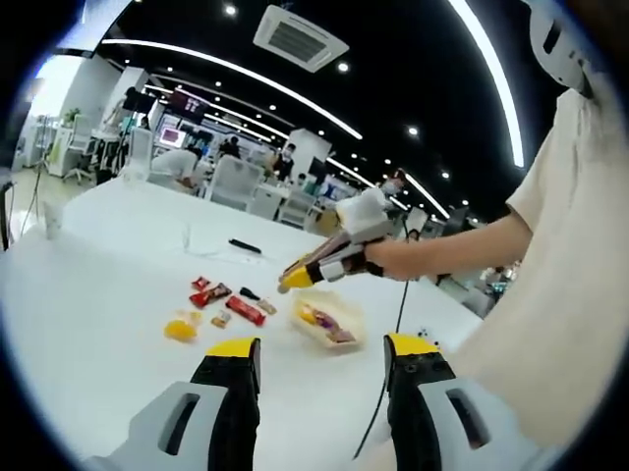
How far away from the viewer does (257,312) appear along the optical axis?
38.9 cm

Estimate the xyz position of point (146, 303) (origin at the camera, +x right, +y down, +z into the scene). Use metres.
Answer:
(-0.297, 0.109, 0.257)

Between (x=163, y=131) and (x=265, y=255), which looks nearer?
(x=265, y=255)

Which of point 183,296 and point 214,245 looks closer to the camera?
point 183,296

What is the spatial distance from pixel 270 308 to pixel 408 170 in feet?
18.217

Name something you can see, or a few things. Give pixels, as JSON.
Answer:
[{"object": "clear plastic container", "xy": [329, 324]}, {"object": "paper cup", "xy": [51, 221]}]

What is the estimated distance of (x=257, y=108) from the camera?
181.37 inches

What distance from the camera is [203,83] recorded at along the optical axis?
3.646 meters

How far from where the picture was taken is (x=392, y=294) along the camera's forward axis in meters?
0.920

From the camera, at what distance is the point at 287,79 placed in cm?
308.2

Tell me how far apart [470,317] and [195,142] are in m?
6.798

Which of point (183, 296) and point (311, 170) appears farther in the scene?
point (311, 170)

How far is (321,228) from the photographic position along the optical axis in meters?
4.681

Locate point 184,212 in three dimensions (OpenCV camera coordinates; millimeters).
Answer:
(-538, -113, 707)

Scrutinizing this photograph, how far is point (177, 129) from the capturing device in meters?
2.006

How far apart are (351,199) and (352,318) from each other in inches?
14.12

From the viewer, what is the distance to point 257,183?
78.42 inches

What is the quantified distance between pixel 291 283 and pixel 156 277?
290 mm
